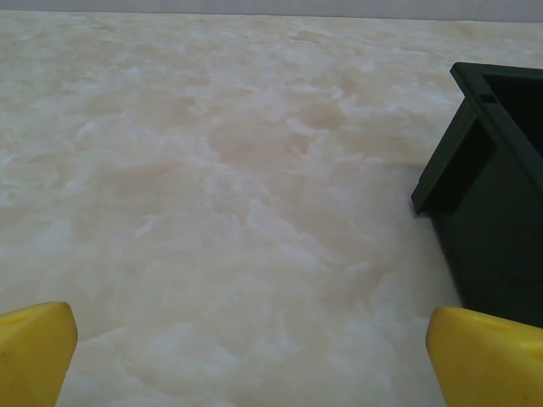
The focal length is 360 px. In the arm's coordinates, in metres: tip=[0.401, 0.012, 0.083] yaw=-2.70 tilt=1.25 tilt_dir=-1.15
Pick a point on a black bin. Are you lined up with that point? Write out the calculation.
Black bin: pixel (480, 188)
Where the gripper would land if it went straight down: (239, 399)
Error right in the image ≈ 0.106 m
Error up in the image ≈ 0.075 m
Image right, in the arm's axes = (cos(yaw), sin(yaw)) = (cos(-2.70), sin(-2.70)) = (-0.904, -0.427)
Image up, in the arm's axes = (-sin(yaw), cos(yaw)) = (0.427, -0.904)
Move = error right · image right + error up · image up = 0.106 · (-0.904, -0.427) + 0.075 · (0.427, -0.904) = (-0.064, -0.113) m
Target = tip + move = (0.401, 0.012) + (-0.064, -0.113) = (0.337, -0.101) m
Distance to move = √((-0.064)² + (-0.113)²) = 0.130 m
Lined up (within 0.02 m)? 0.130 ≥ 0.02, so no
